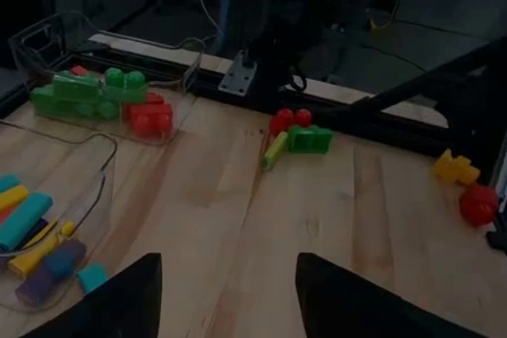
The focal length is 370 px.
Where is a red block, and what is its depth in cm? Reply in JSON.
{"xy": [477, 200], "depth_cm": 50.0}
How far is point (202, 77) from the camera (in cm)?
69.6
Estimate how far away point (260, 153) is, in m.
0.564
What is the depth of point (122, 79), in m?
0.543
